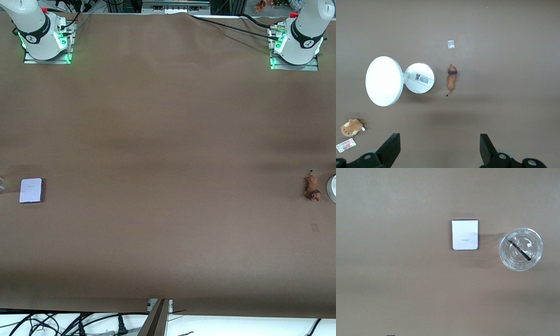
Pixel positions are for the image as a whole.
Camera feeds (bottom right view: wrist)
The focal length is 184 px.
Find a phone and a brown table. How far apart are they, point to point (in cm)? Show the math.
Phone: pixel (465, 235), depth ≈ 54.1 cm
Brown table: pixel (381, 293), depth ≈ 60.0 cm
Difference across the image ≈ 32.8 cm
Depth difference = 60.0 - 54.1 = 5.9 cm
Total distance = √(difference across the image² + depth difference²) = √(32.8² + 5.9²) = 33.3 cm
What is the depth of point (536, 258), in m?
0.422
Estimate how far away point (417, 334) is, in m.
0.641
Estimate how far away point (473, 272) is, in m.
0.579
